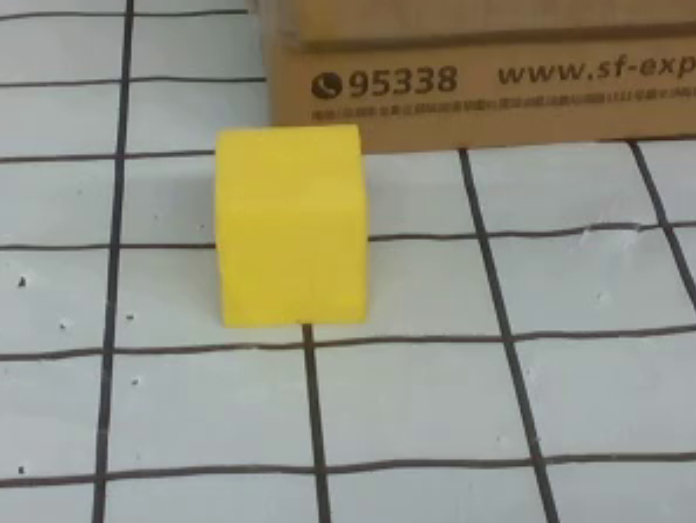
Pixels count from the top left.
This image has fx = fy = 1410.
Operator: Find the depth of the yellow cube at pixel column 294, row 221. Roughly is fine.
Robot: 35cm
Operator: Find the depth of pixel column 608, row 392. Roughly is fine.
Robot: 35cm
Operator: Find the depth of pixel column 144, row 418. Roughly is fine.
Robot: 34cm
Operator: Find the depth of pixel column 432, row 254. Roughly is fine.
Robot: 39cm
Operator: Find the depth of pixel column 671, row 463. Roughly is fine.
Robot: 33cm
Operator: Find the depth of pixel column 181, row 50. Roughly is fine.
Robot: 48cm
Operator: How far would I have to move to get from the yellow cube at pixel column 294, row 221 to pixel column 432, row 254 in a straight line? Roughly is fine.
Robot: 6cm
